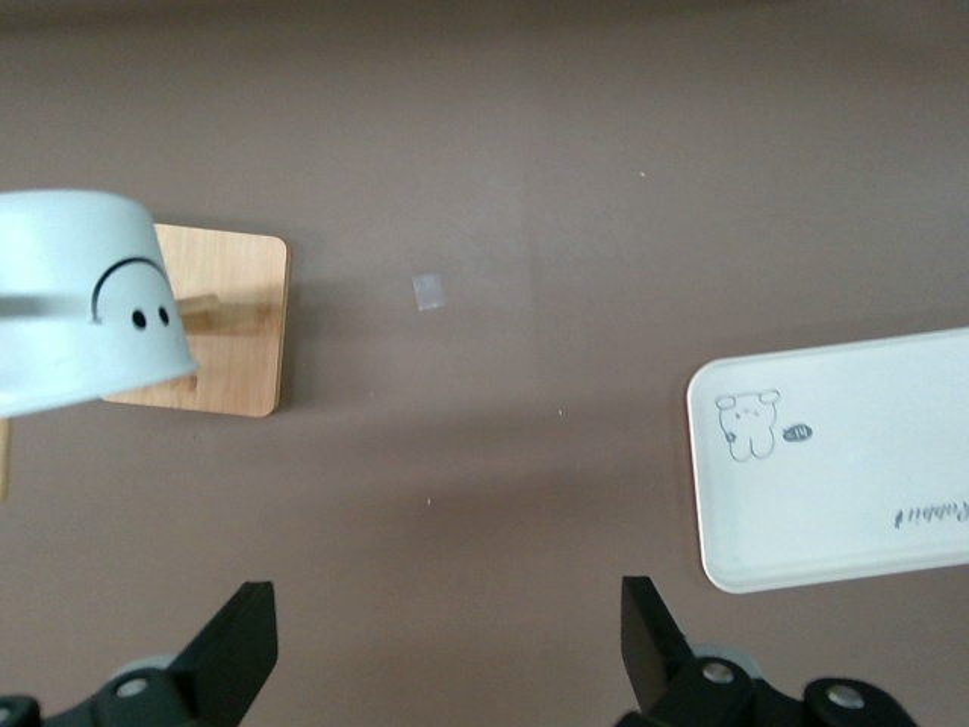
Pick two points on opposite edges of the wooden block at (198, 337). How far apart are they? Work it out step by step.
True size ≈ 16.0 cm
Edge pixels: (191, 410), (210, 230)
Size in pixels = √((210 − 191)² + (410 − 230)²) = 181 px
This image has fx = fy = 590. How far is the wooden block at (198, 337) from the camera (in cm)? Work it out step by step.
Depth = focal length × true size ÷ size in pixels = 590 × 16.0 ÷ 181 = 52.2 cm
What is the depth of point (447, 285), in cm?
52.5
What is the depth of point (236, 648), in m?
0.126
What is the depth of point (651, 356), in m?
0.533
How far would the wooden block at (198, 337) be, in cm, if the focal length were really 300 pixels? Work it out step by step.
Depth = focal length × true size ÷ size in pixels = 300 × 16.0 ÷ 181 = 26.5 cm
